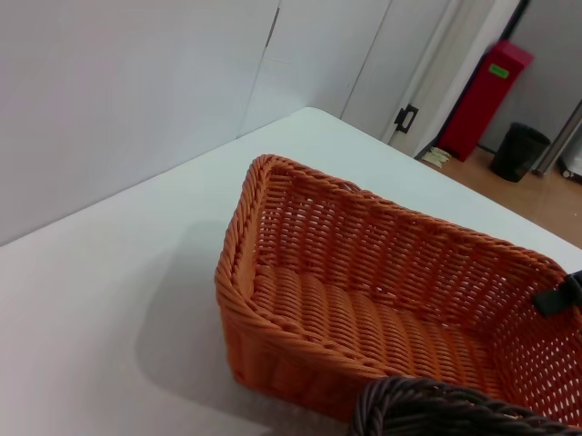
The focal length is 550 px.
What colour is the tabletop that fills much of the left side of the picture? The tabletop is white.
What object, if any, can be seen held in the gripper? No held object is visible.
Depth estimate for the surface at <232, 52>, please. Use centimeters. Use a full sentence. Looking through the camera, the surface at <232, 52> is about 57.0 cm away.
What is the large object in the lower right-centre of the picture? It is an orange-brown woven basket.
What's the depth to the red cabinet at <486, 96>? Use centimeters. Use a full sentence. The estimated depth of the red cabinet at <486, 96> from the camera is 319.5 cm.
